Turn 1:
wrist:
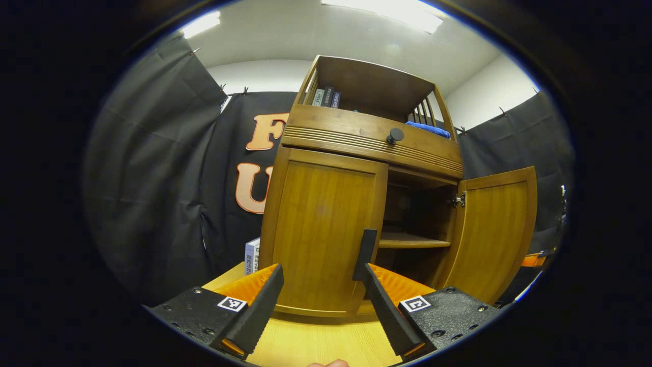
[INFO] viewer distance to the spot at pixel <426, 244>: 35.1 cm
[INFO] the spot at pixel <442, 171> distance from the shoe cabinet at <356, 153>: 25.1 cm
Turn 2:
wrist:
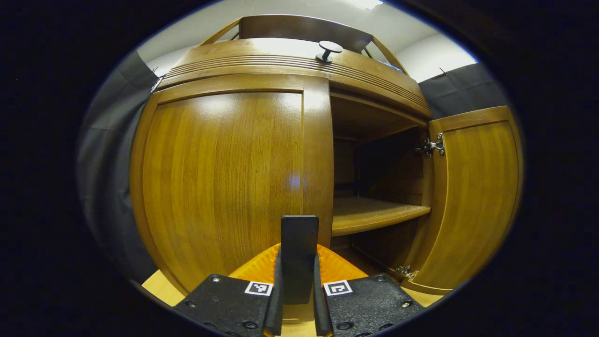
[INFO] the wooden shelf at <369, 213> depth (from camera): 25.1 cm
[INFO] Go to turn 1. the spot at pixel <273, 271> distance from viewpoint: 12.5 cm
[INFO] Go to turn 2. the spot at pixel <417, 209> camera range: 22.8 cm
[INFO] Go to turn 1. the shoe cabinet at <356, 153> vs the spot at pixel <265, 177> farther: The spot at pixel <265, 177>
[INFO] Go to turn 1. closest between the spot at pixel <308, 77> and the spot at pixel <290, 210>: The spot at pixel <290, 210>
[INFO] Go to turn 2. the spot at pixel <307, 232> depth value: 10.8 cm
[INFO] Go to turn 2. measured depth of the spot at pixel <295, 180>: 14.2 cm
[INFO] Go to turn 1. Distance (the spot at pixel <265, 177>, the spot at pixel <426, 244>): 80.7 cm
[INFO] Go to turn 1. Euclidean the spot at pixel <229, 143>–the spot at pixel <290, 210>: 83.1 cm
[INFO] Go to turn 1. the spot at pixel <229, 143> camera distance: 86.6 cm
